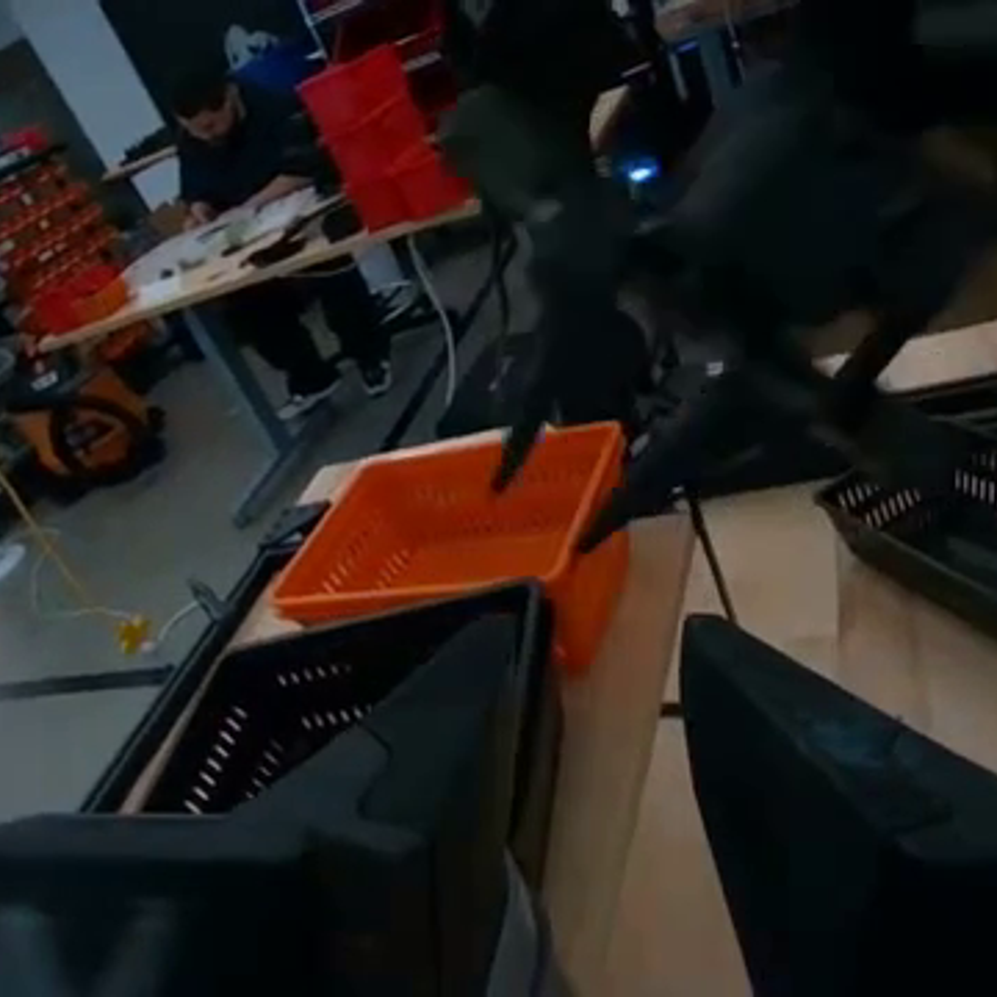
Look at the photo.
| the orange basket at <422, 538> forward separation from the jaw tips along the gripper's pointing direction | 35.9 cm |
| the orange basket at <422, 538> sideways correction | Left 7.0 cm |
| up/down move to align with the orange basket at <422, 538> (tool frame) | Down 12.9 cm |
